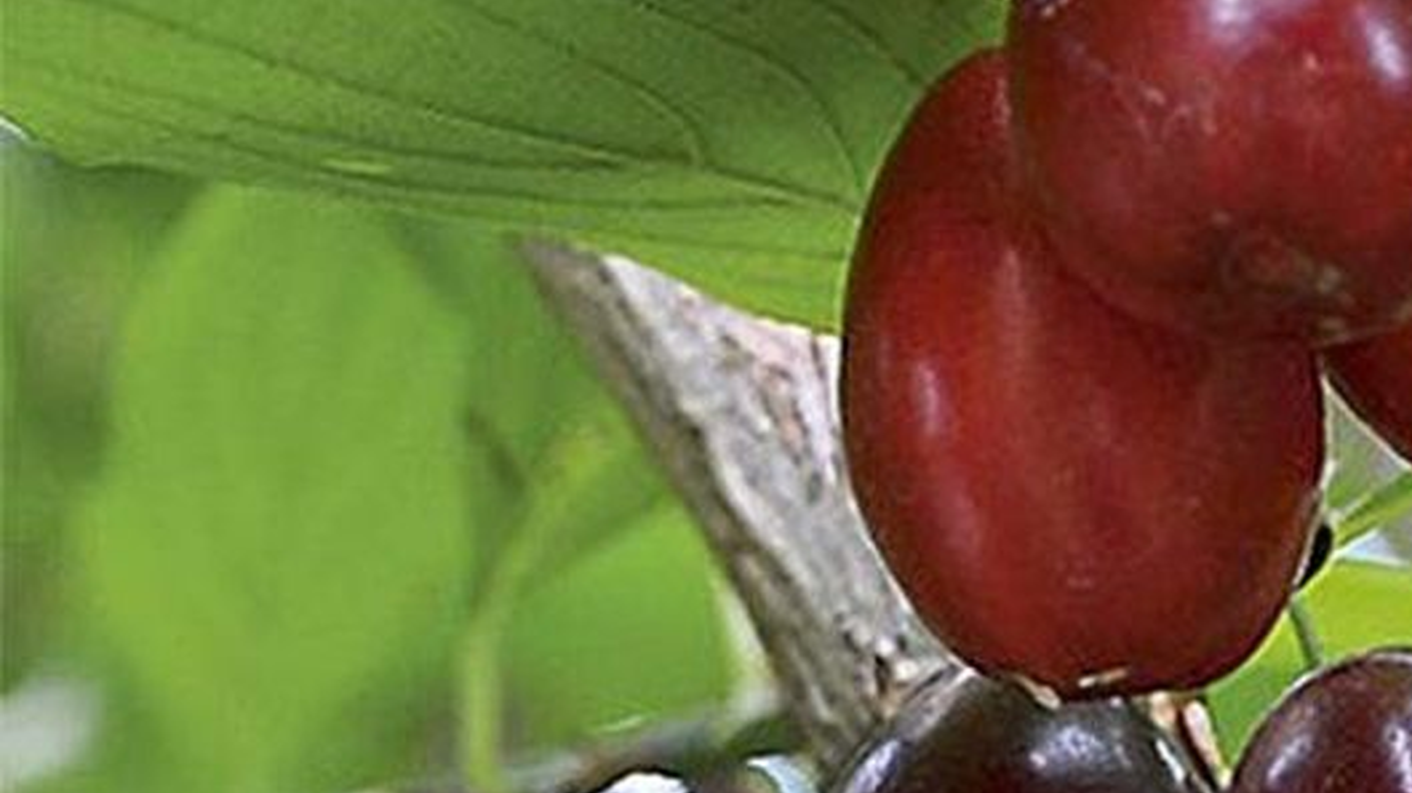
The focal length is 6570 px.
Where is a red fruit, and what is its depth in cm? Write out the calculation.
Position in the image: (1058, 433)
Opposite edges: (882, 172), (1223, 668)
Span in the image = √((1223 − 882)² + (668 − 172)²) = 602 px
Actual span ≈ 1.9 cm
Depth = focal length × actual span / span in the image = 6570 × 1.9 / 602 = 20.7 cm
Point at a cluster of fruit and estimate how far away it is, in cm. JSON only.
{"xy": [1170, 516], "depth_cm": 20.2}
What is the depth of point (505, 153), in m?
0.22
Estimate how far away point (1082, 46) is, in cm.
19.6
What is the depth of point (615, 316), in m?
0.27
